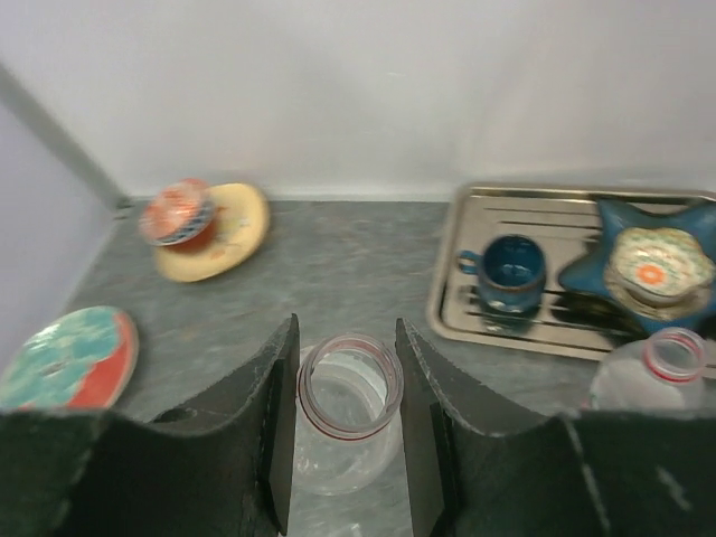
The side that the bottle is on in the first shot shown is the right.
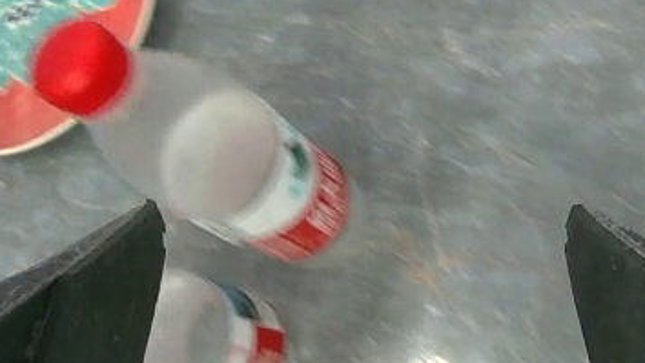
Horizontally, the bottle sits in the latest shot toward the left.
